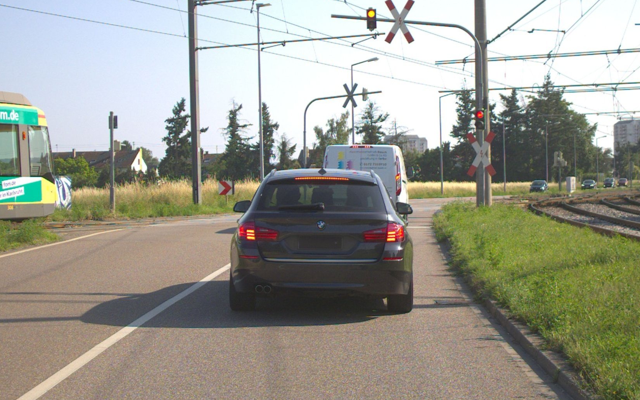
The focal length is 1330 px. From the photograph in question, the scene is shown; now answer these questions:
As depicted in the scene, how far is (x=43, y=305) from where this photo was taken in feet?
46.7

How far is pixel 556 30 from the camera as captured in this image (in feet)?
133

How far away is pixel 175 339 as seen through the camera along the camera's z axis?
11617mm

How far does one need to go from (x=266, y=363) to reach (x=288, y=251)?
2.54m

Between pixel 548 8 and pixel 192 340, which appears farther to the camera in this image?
pixel 548 8

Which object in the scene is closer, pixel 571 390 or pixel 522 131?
pixel 571 390

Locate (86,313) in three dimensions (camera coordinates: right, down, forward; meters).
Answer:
(-2.37, 1.15, 13.48)

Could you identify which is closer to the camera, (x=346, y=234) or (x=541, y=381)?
(x=541, y=381)

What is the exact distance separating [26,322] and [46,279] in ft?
14.3

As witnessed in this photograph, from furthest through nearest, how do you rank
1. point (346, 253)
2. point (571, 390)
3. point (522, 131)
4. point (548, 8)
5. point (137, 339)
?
point (548, 8)
point (522, 131)
point (346, 253)
point (137, 339)
point (571, 390)

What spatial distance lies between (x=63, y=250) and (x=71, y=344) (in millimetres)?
11567

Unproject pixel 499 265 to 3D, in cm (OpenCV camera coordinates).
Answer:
(233, 84, 1730)

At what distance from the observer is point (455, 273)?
18717mm

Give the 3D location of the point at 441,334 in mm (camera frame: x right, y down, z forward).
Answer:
(1093, 1202, 12004)

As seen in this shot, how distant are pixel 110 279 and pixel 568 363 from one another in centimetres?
882

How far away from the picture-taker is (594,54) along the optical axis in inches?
2640

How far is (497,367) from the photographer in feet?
32.9

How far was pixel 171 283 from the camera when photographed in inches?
660

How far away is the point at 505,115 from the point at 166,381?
1126 inches

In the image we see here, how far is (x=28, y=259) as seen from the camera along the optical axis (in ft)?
67.1

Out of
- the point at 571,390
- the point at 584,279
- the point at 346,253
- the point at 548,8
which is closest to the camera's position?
the point at 571,390

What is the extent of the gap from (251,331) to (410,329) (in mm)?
1467
